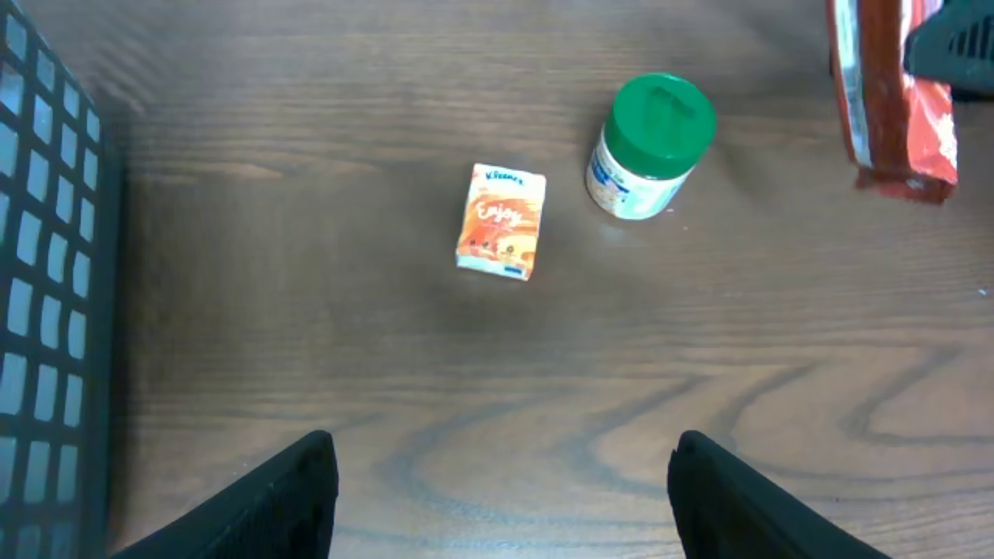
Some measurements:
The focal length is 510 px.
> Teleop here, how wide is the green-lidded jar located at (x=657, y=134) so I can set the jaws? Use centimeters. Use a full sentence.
The real width of the green-lidded jar located at (x=657, y=134) is roughly 6.4 cm.
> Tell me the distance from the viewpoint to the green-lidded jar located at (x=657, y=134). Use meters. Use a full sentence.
The distance between the lens and the green-lidded jar located at (x=657, y=134) is 0.309 m.
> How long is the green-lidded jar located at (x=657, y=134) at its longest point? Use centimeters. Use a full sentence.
At full length, the green-lidded jar located at (x=657, y=134) measures close to 9.8 cm.
